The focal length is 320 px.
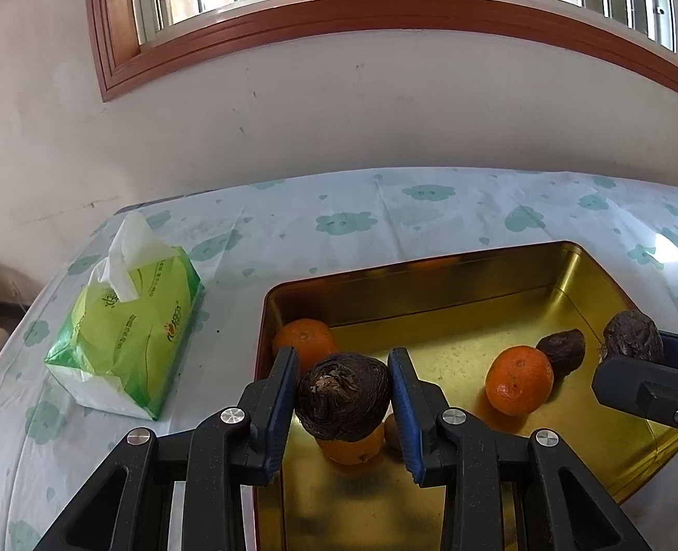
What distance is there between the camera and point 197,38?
41.7 cm

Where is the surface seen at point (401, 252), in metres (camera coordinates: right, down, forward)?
(0.057, -0.021, 0.290)

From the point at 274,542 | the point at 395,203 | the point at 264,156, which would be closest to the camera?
the point at 274,542

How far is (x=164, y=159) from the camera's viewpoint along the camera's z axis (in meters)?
0.59

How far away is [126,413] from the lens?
173mm

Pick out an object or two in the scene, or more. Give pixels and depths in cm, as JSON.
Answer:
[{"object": "gold metal tray", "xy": [470, 278], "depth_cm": 21.2}]

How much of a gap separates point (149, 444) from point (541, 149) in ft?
2.22

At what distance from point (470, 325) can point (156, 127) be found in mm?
679

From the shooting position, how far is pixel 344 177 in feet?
1.43

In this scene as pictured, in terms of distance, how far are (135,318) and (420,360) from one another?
7.64 inches

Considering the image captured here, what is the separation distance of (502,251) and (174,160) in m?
0.65

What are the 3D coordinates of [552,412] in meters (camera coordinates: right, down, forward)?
(0.132, 0.085, 0.152)

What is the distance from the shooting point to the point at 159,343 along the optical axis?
18.8 cm

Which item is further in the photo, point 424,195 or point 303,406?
point 424,195

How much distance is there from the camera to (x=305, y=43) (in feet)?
1.42

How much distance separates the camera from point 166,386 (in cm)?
19.2

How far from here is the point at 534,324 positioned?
0.21m

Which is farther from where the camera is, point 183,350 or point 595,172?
point 595,172
